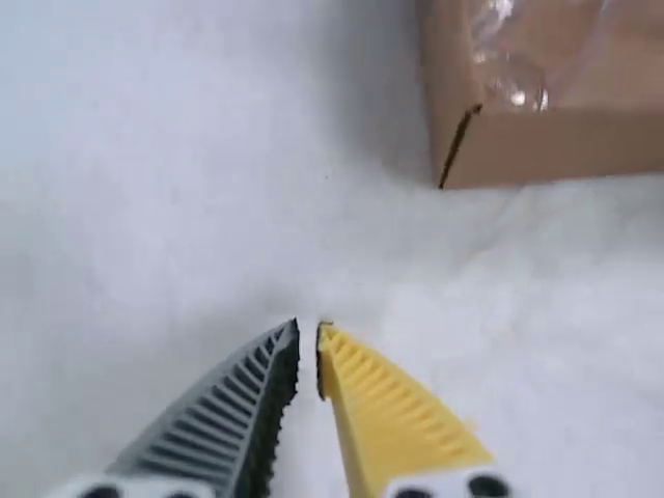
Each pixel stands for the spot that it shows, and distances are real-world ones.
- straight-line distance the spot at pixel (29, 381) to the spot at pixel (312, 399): 3.7 inches
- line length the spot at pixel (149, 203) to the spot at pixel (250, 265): 1.7 inches
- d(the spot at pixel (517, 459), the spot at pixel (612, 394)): 1.3 inches
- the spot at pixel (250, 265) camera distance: 6.2 inches
